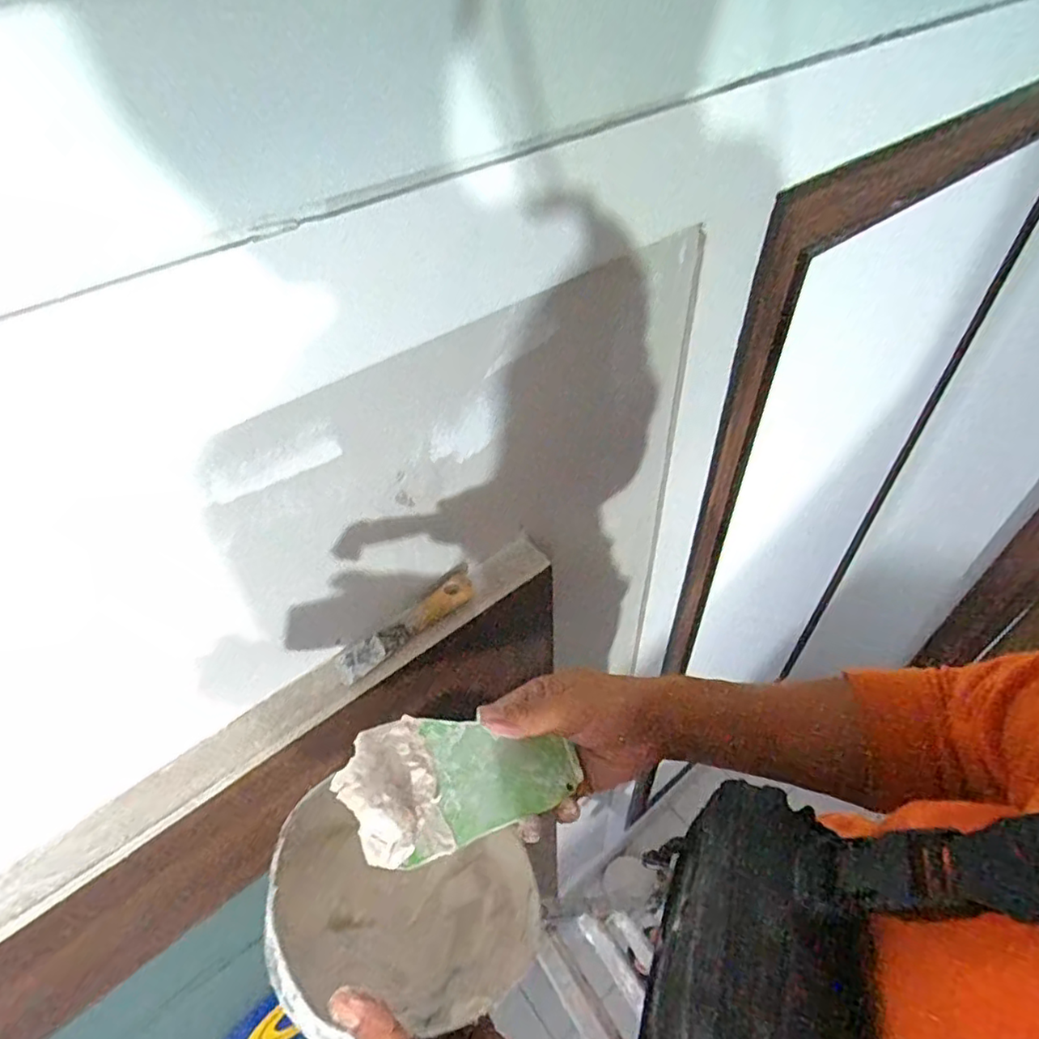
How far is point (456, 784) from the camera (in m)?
0.36
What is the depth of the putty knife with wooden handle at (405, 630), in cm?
61.4
